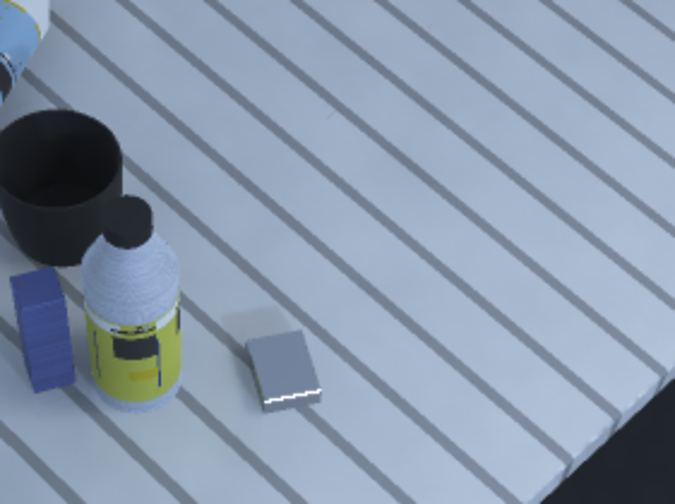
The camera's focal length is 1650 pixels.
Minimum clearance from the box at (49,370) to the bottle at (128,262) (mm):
11
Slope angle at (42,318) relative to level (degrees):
89
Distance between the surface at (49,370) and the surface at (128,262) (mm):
140
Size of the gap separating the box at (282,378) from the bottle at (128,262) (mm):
45
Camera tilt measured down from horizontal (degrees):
54
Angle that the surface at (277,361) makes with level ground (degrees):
0
